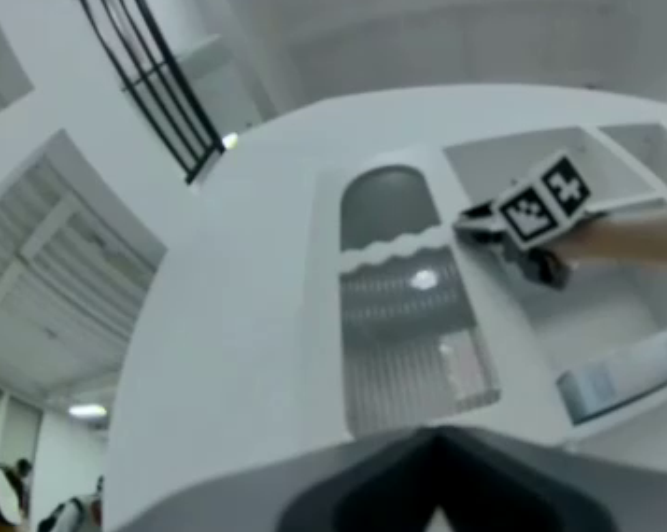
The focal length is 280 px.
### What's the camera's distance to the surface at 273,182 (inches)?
about 56.2 inches

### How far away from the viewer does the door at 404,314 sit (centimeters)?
about 36.2 centimeters

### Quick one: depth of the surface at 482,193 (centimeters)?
about 67.3 centimeters

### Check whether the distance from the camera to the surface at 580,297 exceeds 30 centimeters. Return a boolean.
true

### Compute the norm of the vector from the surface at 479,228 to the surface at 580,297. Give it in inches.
about 15.3 inches

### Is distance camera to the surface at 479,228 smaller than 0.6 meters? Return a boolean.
true

